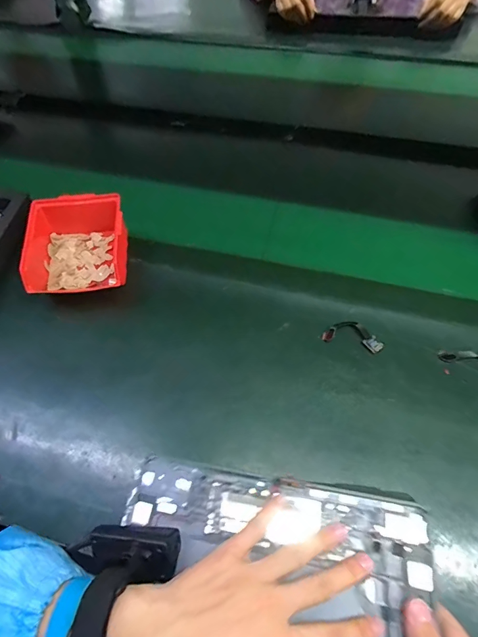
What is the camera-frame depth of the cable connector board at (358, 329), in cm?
46.5
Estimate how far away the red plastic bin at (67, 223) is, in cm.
51.5
